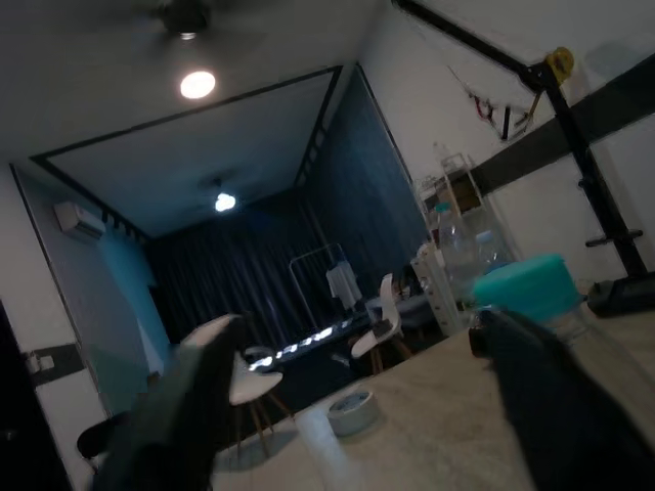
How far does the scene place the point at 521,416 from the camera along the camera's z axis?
0.086 meters

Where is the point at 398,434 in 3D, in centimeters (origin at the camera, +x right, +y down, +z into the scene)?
(9.2, 25.5, 54.3)

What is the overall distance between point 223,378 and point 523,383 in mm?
65

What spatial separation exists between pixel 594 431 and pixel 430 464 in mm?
418

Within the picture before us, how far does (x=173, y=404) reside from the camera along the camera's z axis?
77mm

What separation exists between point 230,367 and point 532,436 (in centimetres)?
6.8

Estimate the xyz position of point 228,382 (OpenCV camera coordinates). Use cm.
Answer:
(-2.4, 3.3, 9.8)

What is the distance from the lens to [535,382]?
82 mm

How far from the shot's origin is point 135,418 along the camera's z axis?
0.078 metres

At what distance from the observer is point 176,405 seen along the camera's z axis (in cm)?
7.6

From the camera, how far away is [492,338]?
0.332ft

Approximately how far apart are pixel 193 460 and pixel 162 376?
0.75 inches

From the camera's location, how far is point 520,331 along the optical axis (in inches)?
3.66

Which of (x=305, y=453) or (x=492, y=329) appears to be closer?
(x=492, y=329)

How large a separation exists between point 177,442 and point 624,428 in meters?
0.081

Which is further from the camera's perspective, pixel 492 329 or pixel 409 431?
pixel 409 431

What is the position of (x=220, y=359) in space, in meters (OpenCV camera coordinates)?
(-0.025, 0.027, 0.094)

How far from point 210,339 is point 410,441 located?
48.3 centimetres

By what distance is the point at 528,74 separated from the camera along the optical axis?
96.8 cm

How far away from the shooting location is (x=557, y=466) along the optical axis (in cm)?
7.8
